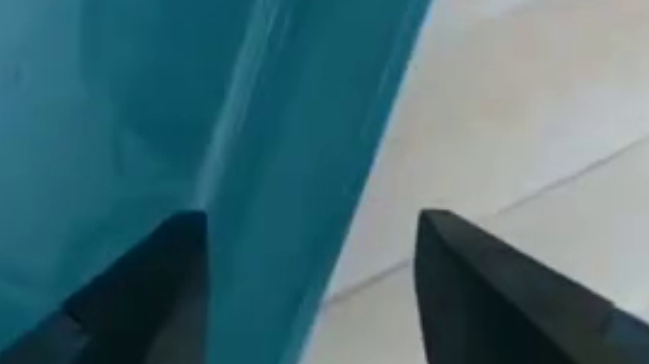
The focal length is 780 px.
farther from camera: pixel (6, 198) than pixel (462, 237)?
[A] No [B] Yes
-> B
Straight-line distance, pixel (618, 194) to pixel (556, 336)?
[A] 0.14 m [B] 0.53 m [C] 0.27 m
-> A
Which of these is closer to the viewer: pixel (271, 80) or pixel (556, 336)?
[A] pixel (556, 336) [B] pixel (271, 80)
-> A
What's the camera's distance to pixel (428, 235)?
[A] 0.10 m [B] 0.03 m [C] 0.20 m [D] 0.05 m
-> A
What's the distance from my viewpoint to pixel (223, 345)?
[A] 0.03 m [B] 0.02 m [C] 0.15 m [D] 0.07 m
-> C
Is pixel (618, 194) more distant from the camera than 0.28 m?
[A] Yes [B] No
-> B
Give an estimate of the distance between pixel (462, 237) and pixel (271, 80).
[A] 0.02 m [B] 0.04 m [C] 0.09 m
-> C
How far off is pixel (223, 345) from pixel (428, 235)?
[A] 0.06 m [B] 0.04 m
-> A
